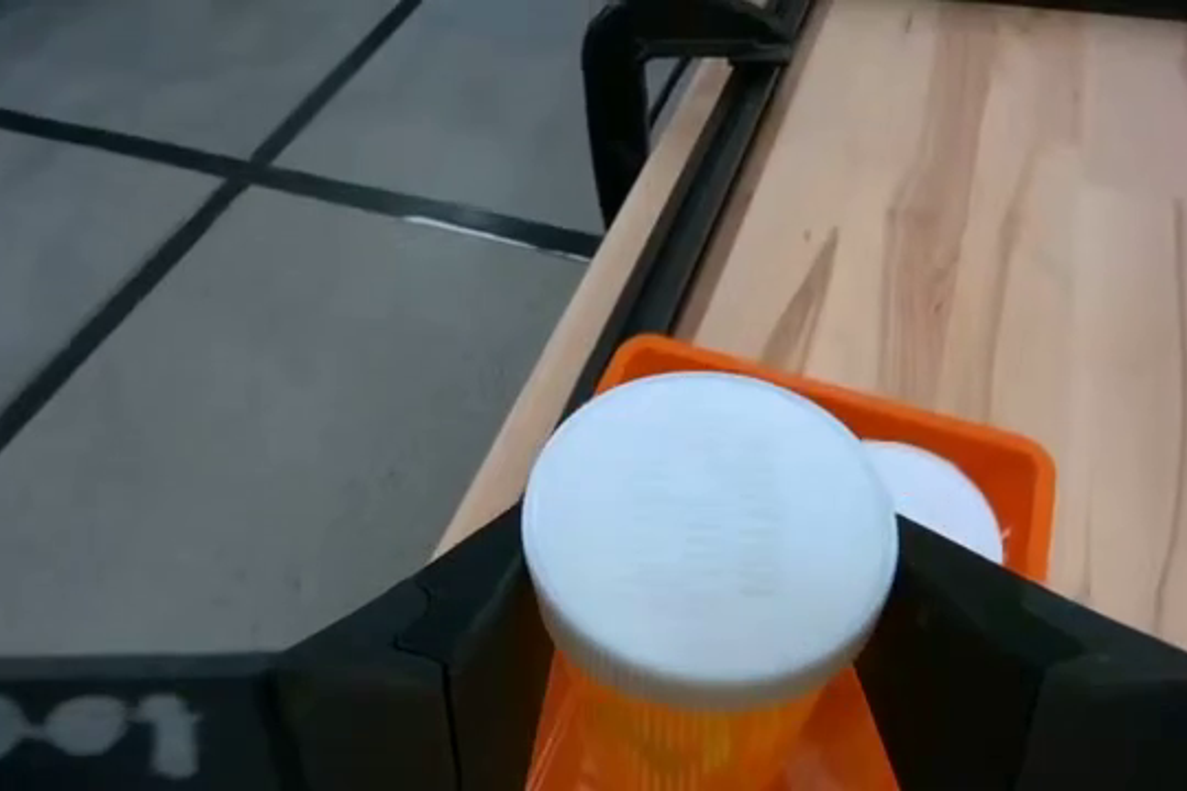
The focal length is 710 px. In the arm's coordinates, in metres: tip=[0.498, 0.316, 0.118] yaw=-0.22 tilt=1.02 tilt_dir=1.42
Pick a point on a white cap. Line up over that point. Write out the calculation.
White cap: at (708, 524)
Where the gripper would land: (704, 528)
Offset right in the picture ~ 0.000 m
Offset up in the picture ~ -0.015 m
Picture right, in the arm's axes = (cos(yaw), sin(yaw)) = (cos(-0.22), sin(-0.22)) = (0.976, -0.218)
Picture up, in the arm's axes = (-sin(yaw), cos(yaw)) = (0.218, 0.976)
Move = offset right * picture right + offset up * picture up = 0.000 * (0.976, -0.218) + (-0.015) * (0.218, 0.976) = (-0.003, -0.015) m
Goal = tip + move = (0.498, 0.316) + (-0.003, -0.015) = (0.495, 0.301) m
Distance to move = sqrt((-0.003)**2 + (-0.015)**2) = 0.015 m
Lined up before moving (within 0.02 m)? 0.015 < 0.02, so yes
